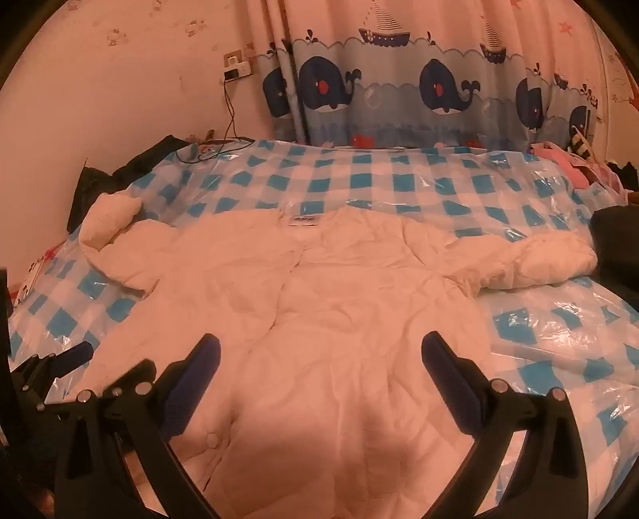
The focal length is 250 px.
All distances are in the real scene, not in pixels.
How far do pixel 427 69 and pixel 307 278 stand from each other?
84.9 cm

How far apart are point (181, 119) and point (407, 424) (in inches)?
47.08

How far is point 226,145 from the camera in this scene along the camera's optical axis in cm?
71.6

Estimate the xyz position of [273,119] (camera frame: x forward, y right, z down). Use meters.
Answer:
(0.841, -0.191, -0.597)

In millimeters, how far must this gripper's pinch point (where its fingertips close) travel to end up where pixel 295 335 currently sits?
137

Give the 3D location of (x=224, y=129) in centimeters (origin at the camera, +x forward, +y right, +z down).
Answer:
(90.8, -43.2, -62.6)

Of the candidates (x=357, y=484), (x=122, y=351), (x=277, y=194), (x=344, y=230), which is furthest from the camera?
(x=277, y=194)

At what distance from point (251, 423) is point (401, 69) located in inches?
38.64

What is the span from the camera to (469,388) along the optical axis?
6.6cm

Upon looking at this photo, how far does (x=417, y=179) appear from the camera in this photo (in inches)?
21.68

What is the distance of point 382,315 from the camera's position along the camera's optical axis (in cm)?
26.3

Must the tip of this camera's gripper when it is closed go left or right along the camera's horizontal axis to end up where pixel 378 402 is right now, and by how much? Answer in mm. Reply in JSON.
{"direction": "right", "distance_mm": 47}

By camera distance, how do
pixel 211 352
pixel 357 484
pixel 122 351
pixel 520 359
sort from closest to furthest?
pixel 211 352, pixel 357 484, pixel 520 359, pixel 122 351

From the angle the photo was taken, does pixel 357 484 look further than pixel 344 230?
No

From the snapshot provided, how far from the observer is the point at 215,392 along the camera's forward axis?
217 mm

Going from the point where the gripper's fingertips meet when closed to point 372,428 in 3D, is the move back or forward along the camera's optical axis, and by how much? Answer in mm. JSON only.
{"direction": "forward", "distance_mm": 42}

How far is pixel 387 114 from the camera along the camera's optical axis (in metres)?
0.723

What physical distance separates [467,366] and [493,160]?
2.365 ft

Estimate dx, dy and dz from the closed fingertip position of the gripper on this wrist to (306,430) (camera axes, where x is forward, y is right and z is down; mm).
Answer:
(49, -14, 98)

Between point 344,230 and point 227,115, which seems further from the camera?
point 227,115

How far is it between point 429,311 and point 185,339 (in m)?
0.295

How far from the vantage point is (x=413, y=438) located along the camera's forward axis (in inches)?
6.16

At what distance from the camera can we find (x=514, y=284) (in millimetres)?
269

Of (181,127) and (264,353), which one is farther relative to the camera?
(181,127)

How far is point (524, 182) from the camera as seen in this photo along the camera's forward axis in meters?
0.472

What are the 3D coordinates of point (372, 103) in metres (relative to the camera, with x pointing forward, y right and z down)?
(0.702, 0.173, -0.575)

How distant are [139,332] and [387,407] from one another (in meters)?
0.342
